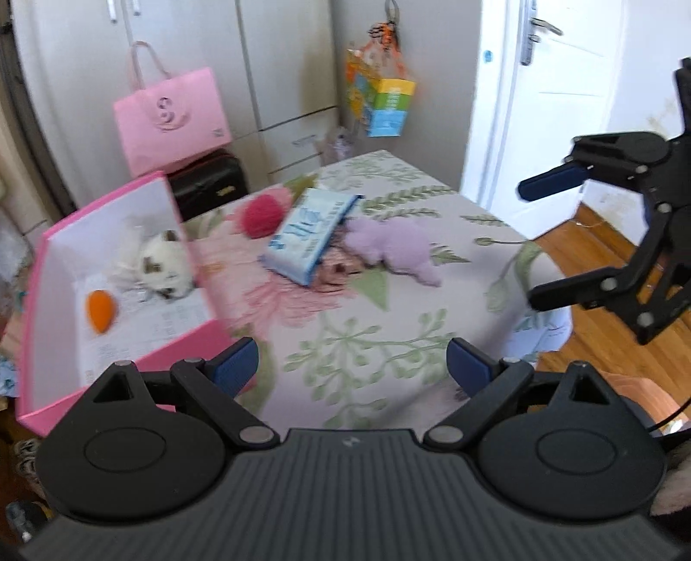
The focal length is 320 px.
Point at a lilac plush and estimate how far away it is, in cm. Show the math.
Position in the image: (399, 242)
Endpoints: (346, 226), (430, 255)
Apparent size = √((430 − 346)² + (255 − 226)²) = 89 px
Real size ≈ 10.1 cm
Depth = focal length × real size ÷ apparent size = 320 × 10.1 ÷ 89 = 36.3 cm
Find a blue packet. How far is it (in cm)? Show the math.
Position in the image: (296, 248)
Endpoints: (282, 275), (330, 191)
Apparent size = √((330 − 282)² + (275 − 191)²) = 97 px
Real size ≈ 11.8 cm
Depth = focal length × real size ÷ apparent size = 320 × 11.8 ÷ 97 = 38.9 cm
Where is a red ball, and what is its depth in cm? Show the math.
Position in the image: (262, 217)
Endpoints: (245, 233), (277, 201)
Apparent size = √((277 − 245)² + (233 − 201)²) = 45 px
Real size ≈ 6.0 cm
Depth = focal length × real size ÷ apparent size = 320 × 6.0 ÷ 45 = 42.7 cm
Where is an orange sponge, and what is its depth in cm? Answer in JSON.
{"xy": [102, 308], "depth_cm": 30.3}
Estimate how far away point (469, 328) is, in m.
0.311
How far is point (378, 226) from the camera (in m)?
0.367
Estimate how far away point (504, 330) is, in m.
0.306
